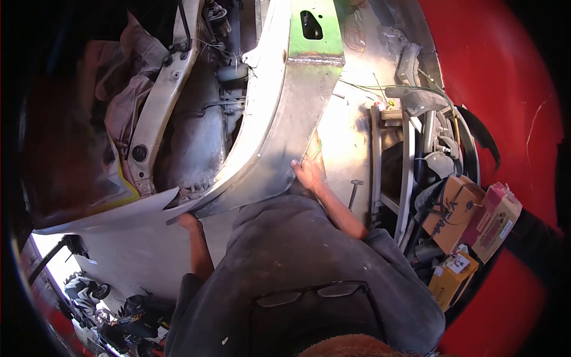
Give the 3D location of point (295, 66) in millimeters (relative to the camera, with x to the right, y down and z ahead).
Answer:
(18, -380, 495)

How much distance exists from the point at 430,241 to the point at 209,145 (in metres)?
1.322

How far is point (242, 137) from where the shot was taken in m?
0.510

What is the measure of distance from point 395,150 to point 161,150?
72.97 inches

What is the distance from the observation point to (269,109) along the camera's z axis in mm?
509

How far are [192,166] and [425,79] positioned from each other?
2.098 metres

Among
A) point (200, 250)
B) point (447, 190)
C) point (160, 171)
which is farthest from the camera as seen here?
point (447, 190)

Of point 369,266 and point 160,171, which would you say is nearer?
point 369,266

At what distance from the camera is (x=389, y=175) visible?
1.553 meters

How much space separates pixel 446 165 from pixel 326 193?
0.858m

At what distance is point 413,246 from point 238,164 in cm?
132.4

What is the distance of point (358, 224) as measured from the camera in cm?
49.4

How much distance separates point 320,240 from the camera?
34.1 cm

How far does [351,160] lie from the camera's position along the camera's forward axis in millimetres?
1548

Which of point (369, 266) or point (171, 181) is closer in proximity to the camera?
point (369, 266)

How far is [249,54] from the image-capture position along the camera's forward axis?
0.393 metres

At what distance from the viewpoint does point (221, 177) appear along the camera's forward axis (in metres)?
0.507

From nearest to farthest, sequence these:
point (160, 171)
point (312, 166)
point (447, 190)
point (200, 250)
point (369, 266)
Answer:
point (369, 266)
point (160, 171)
point (200, 250)
point (312, 166)
point (447, 190)

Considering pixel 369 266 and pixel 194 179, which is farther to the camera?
pixel 194 179

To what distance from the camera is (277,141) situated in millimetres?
562

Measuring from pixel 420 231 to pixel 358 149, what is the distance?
2.840ft

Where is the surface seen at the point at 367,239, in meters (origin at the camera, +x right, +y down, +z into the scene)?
(0.191, 0.132, 0.409)

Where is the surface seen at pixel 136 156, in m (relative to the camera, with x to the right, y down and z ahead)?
(-0.306, -0.059, 0.267)
